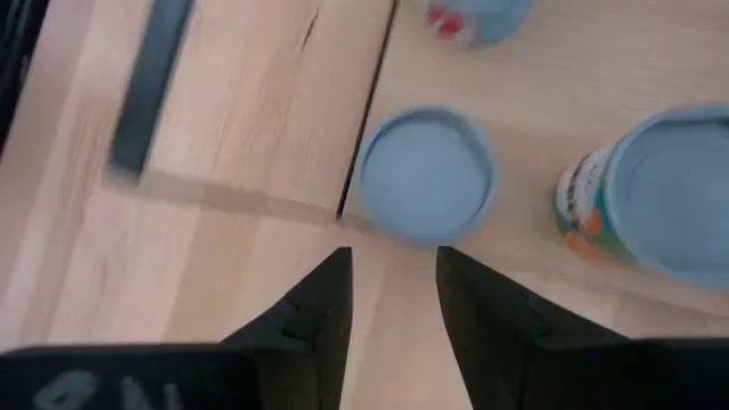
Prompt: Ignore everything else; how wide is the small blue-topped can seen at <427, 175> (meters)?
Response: around 0.057 meters

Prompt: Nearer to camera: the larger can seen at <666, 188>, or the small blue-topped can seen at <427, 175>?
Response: the larger can

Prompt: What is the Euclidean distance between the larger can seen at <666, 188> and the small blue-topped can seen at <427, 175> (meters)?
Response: around 0.085 meters

